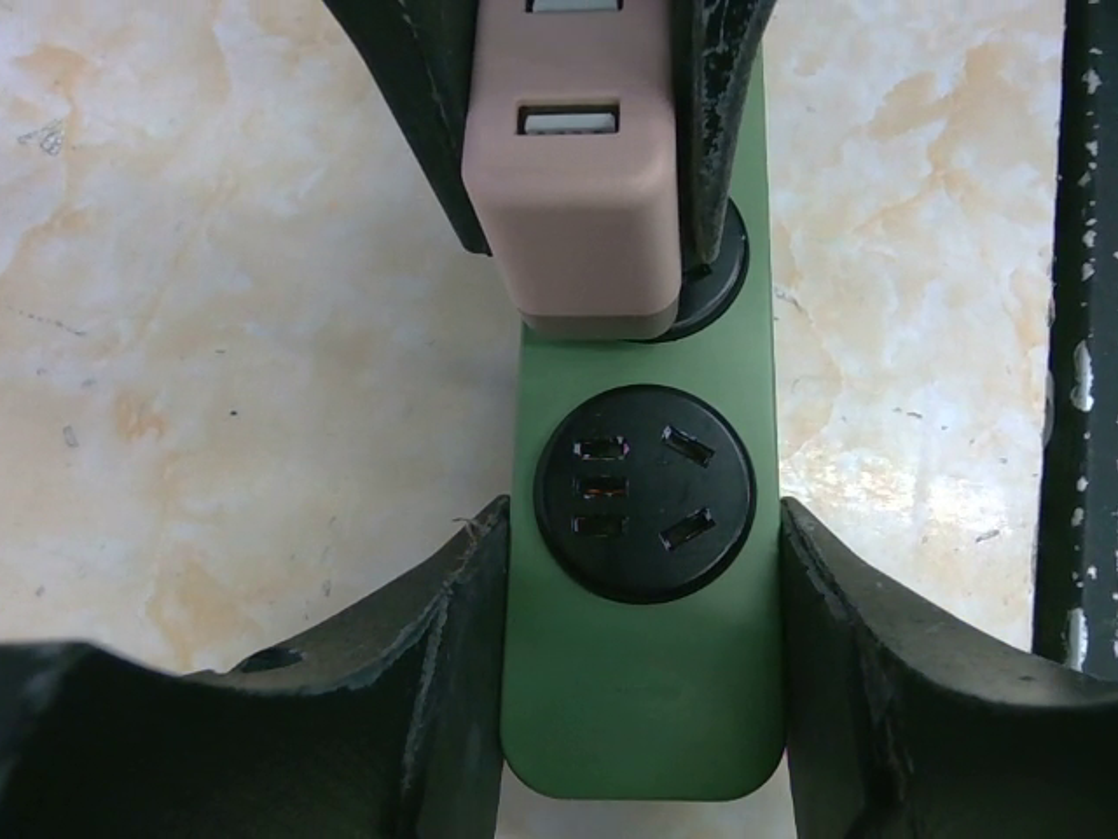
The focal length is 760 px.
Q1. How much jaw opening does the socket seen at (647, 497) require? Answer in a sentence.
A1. Measured across, the socket seen at (647, 497) comes to 36 millimeters.

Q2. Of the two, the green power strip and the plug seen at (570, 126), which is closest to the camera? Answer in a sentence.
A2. Comparing how far the green power strip and the plug seen at (570, 126) are from the camera, the nearer is the plug.

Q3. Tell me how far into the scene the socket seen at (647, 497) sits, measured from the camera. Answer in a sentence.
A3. The distance between the lens and the socket seen at (647, 497) is 123 millimeters.

